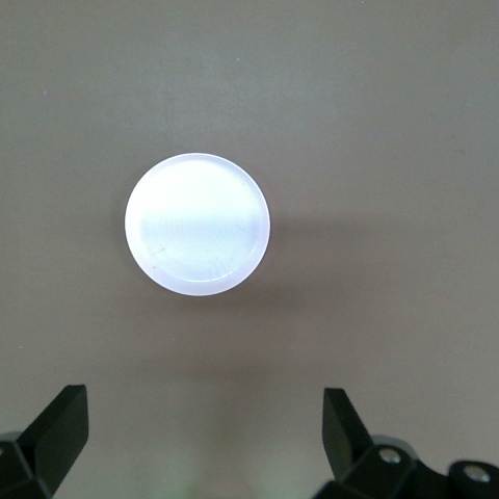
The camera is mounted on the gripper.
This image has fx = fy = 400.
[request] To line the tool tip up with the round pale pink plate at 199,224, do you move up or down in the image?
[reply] Up
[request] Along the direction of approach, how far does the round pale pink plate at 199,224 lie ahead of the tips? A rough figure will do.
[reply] 37 cm
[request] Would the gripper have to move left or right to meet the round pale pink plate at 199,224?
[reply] Left
